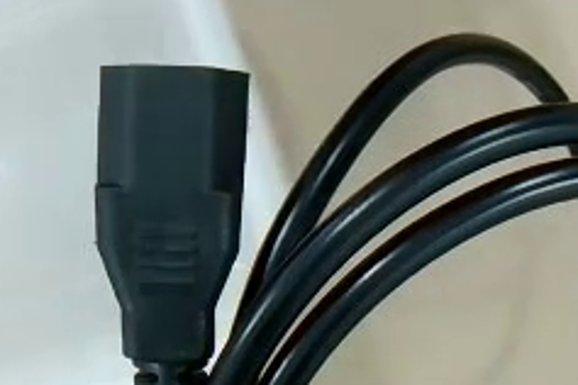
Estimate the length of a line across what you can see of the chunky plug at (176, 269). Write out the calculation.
True span ≈ 1.8 cm
Edge pixels: (105, 267), (227, 271)
Apparent span = √((227 − 105)² + (271 − 267)²) = 122 px
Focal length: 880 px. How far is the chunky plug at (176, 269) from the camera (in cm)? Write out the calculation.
Distance from the camera = focal length × true span / apparent span = 880 × 1.8 / 122 = 13.0 cm
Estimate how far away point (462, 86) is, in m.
0.345
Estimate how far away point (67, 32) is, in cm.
36.2
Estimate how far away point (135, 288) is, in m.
0.129
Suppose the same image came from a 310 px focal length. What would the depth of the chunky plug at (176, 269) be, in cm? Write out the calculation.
Distance from the camera = focal length × true span / apparent span = 310 × 1.8 / 122 = 4.6 cm
